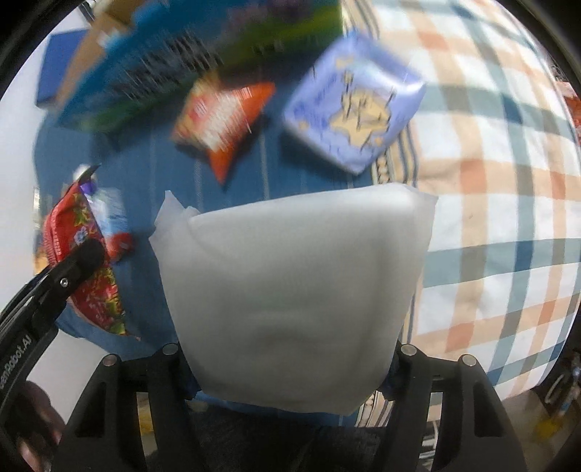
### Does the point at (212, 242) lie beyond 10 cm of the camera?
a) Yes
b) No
b) No

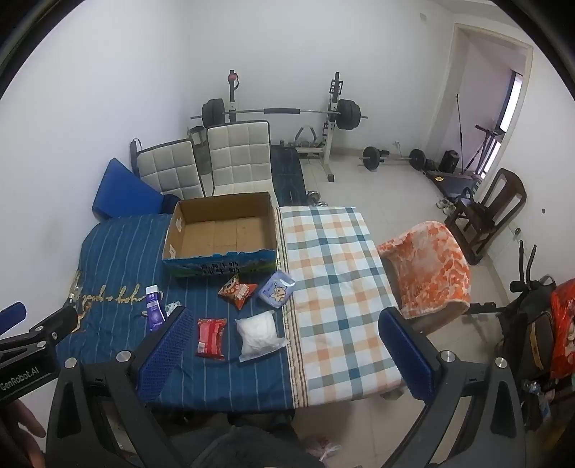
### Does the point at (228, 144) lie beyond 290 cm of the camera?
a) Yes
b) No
b) No

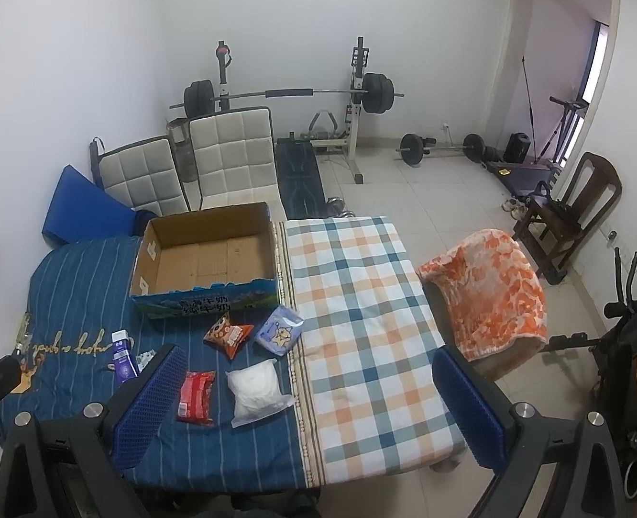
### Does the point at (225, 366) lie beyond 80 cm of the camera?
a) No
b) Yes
a) No

